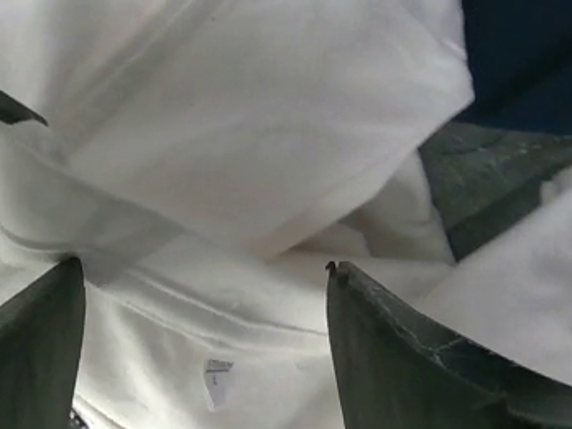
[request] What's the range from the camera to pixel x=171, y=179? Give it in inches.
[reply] 6.8
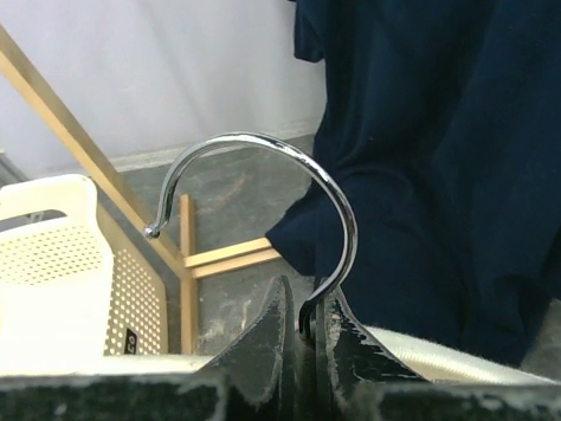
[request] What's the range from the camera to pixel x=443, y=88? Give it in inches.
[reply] 15.8
